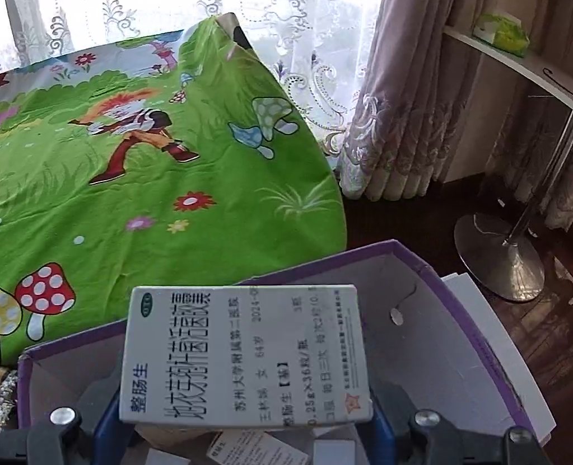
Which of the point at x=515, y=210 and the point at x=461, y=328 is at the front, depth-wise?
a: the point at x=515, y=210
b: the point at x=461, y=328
b: the point at x=461, y=328
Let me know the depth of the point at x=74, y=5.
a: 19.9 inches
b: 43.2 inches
a: 19.9 inches
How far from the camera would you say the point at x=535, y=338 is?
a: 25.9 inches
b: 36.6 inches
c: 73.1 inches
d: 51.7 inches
b: 36.6 inches
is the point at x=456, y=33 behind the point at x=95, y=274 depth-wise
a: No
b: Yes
b: Yes
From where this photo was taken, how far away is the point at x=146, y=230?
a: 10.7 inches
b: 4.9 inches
a: 10.7 inches
